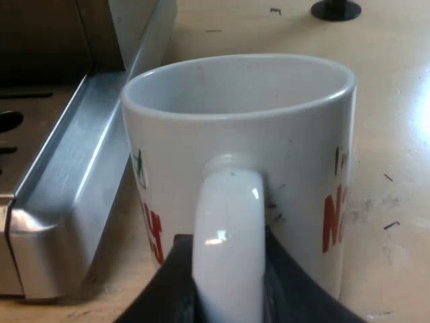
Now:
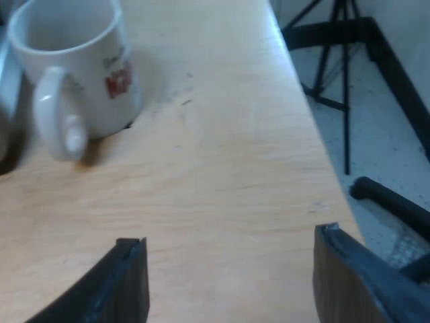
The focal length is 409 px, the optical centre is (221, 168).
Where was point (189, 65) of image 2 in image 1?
[389, 165]
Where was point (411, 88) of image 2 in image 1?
out of view
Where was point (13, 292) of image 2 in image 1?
out of view
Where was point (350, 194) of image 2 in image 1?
out of view
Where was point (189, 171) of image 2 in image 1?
out of view
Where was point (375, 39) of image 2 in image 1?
out of view
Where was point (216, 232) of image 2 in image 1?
out of view
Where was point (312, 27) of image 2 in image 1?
out of view
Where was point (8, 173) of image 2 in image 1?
[82, 306]
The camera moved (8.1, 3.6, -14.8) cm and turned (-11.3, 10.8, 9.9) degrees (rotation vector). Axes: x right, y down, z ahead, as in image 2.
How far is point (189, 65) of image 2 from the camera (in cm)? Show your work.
In image 1: (389, 165)
Lens distortion: small
With the camera's turn undone = (389, 165) rotated by (11.3, -10.8, -9.9) degrees = (298, 64)
Shift in x = 298 − 189 = 109 px
Pixels from centre = 298 − 221 = 77 px
Depth = (focal length × move right − pixels from centre × move ahead) / shift = (409 × 8.1 − 77 × (-14.8)) / 109 = (3312.9 − (-1139.6)) / 109 = 4452.5 / 109 = 40.8 cm
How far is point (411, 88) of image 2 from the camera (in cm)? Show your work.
In image 1: out of view, so can't triangulate
Depth by eye ≈ 128.3 cm
